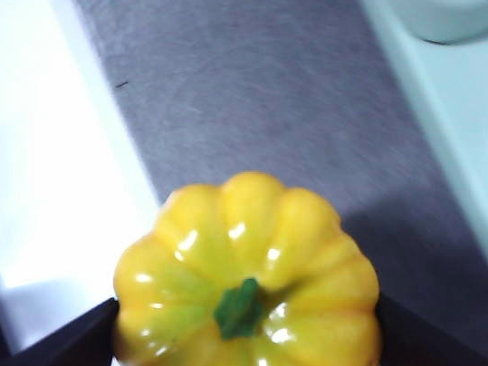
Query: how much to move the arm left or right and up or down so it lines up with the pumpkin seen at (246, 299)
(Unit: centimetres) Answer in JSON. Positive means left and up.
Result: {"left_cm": 0.0, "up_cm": 1.6}
